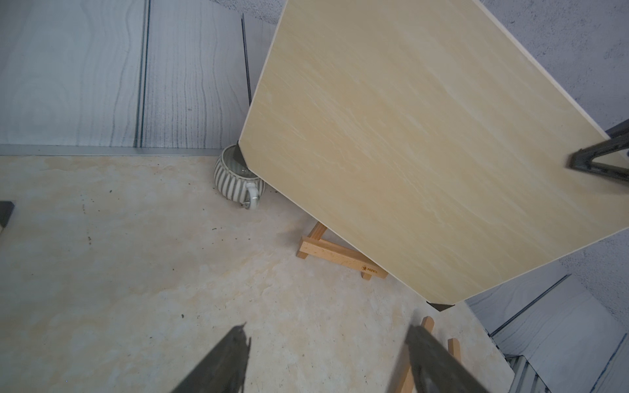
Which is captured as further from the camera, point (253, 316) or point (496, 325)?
point (496, 325)

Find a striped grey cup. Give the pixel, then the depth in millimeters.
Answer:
[238,183], 383 millimeters

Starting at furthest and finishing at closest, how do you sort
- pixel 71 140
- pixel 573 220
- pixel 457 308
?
pixel 457 308 > pixel 71 140 > pixel 573 220

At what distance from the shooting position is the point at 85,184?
335mm

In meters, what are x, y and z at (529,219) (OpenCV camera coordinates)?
(0.254, 0.013, 0.268)

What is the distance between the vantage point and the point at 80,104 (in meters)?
0.34

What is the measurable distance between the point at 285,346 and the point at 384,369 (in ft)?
0.61

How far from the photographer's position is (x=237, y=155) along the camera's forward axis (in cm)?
34.9

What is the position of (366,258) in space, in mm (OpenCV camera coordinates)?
(86, 91, 425)

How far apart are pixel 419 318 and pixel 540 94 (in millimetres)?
436

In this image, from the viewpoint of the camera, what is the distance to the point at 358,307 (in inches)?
17.07

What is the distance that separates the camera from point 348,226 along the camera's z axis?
14.17 inches

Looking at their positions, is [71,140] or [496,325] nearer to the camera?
[71,140]

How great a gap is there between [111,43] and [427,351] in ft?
1.59

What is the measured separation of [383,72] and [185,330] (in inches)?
14.99

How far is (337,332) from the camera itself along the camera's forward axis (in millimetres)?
384

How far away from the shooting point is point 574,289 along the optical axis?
1.656 feet

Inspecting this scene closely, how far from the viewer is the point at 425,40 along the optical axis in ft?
0.67
